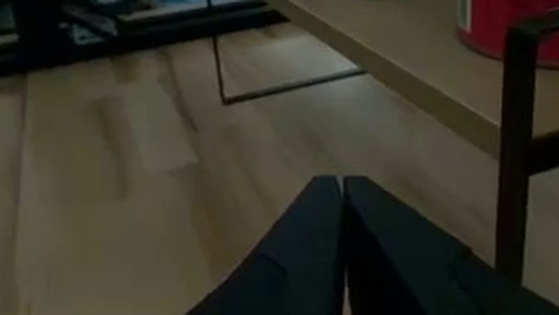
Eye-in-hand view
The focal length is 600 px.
- what is distance of the spot at (221, 269) to the camera
(Unit: mm) Return JSON.
- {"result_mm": 361}
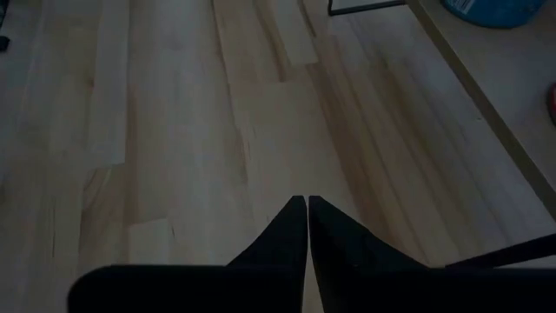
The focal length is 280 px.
- what is distance of the spot at (351, 33) to the camera
(Unit: mm) Return JSON.
- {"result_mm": 444}
